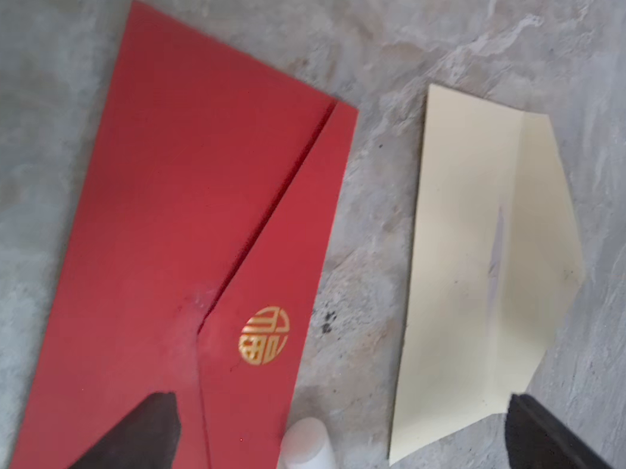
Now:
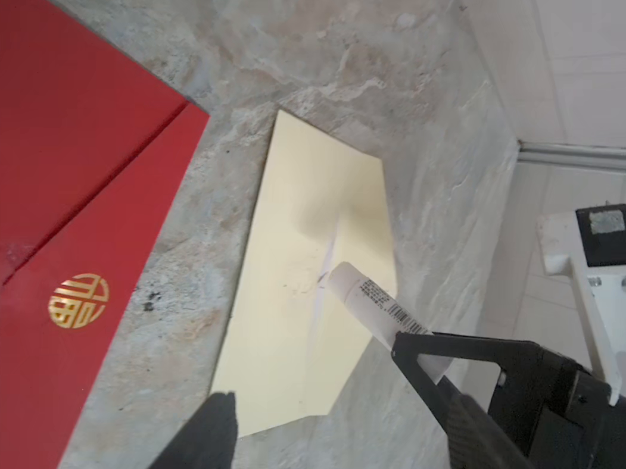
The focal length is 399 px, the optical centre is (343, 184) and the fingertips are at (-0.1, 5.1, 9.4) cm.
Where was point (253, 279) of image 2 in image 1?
[423, 281]
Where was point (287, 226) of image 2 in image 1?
[451, 215]
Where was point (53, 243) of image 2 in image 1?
[233, 283]
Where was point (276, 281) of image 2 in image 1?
[446, 278]
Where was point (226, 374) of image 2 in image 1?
[406, 383]
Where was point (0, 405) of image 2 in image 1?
[213, 447]
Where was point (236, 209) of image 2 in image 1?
[397, 208]
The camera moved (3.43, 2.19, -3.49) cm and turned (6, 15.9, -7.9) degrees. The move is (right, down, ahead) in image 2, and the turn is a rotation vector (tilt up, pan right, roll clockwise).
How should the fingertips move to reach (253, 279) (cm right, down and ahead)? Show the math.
Same point in image 1: (423, 281)
Lens distortion: small
Without the rotation = (423, 281) rotated by (-6, -15.9, 7.9) degrees = (295, 328)
Disparity in y = 328 - 279 = 49 px
Pixels from centre = 328 - 184 = 144 px
Depth = (focal length * move down - pixels from centre * move ahead) / disparity = (399 * 2.19 - 144 * (-3.49)) / 49 = (873.81 - (-502.56)) / 49 = 1376.37 / 49 = 28.1 cm
Right of the camera ~ -6.4 cm
Down from the camera ~ 6.3 cm
Offset = (right, down, depth) - fingertips = (-6.4, 6.3, 28.1) - (-0.1, 5.1, 9.4) = (-6.3, 1.2, 18.7) cm
Would the fingertips close on that exact spot? no
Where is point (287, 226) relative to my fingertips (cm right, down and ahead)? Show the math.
Same point in image 1: (451, 215)
Lens distortion: small
Without the rotation = (451, 215) rotated by (-6, -15.9, 7.9) degrees = (331, 263)
Disparity in x = 331 - 287 = 44 px
Pixels from centre = 331 - 343 = -12 px
Depth = (focal length * move right - pixels from centre * move ahead) / disparity = (399 * 3.43 - (-12) * (-3.49)) / 44 = (1368.57 - 41.88) / 44 = 1326.69 / 44 = 30.2 cm
Right of the camera ~ -4.2 cm
Down from the camera ~ 3.0 cm
Offset = (right, down, depth) - fingertips = (-4.2, 3.0, 30.2) - (-0.1, 5.1, 9.4) = (-4.1, -2.1, 20.8) cm
Would the fingertips close on that exact spot? no
